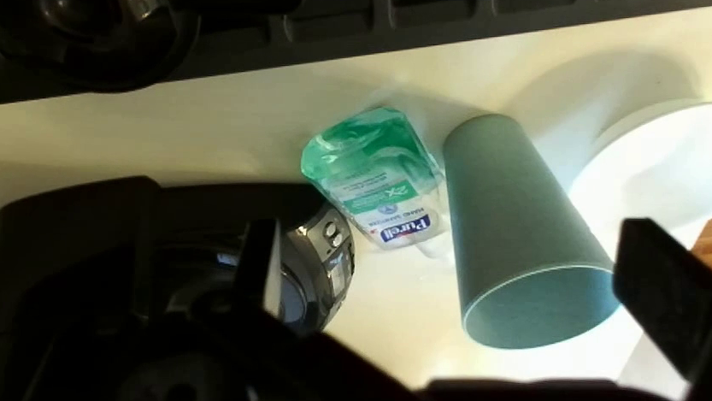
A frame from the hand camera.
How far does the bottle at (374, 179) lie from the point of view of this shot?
38.4 centimeters
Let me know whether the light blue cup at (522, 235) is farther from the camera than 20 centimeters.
Yes
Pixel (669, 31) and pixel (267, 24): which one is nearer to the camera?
Pixel (267, 24)
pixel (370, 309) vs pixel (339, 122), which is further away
Pixel (370, 309)
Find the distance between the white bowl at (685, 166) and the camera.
45.3 centimeters
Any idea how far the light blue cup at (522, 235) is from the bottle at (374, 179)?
9.7 centimeters
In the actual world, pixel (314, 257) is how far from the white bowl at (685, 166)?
27.0 centimeters
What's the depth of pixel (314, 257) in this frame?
42.9 centimeters
